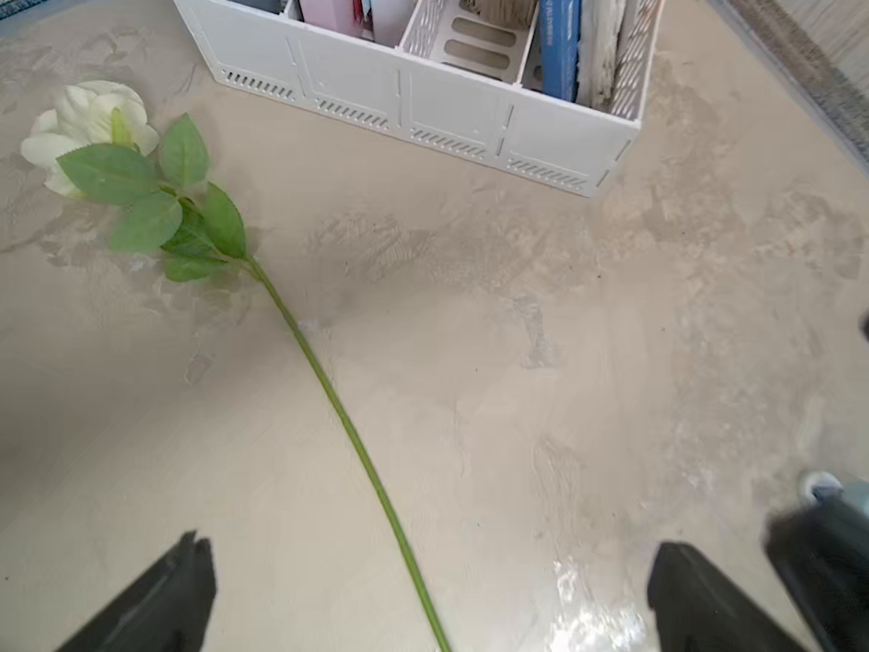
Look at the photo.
The sideways correction needed to align the end effector with the stem seen at (258, 272) is 13.0 cm to the left.
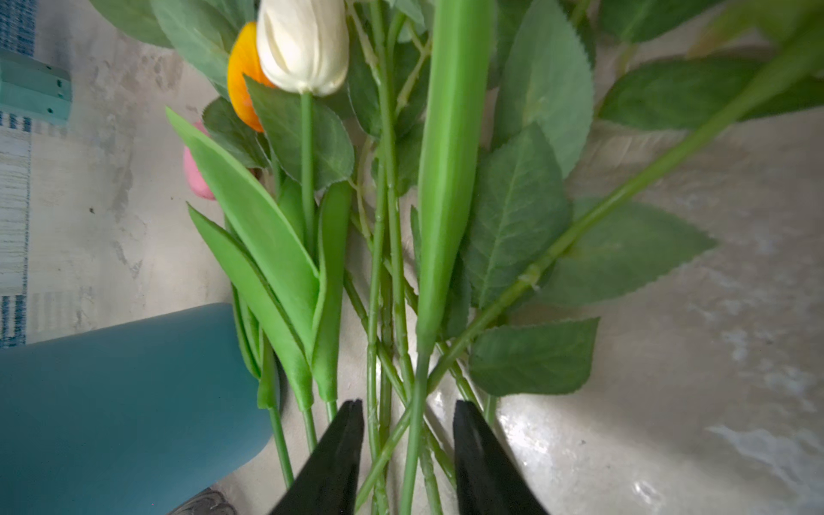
The sideways correction needed to align the end effector with the matte blue vase seen at (133, 419) is 11.7 cm to the left.
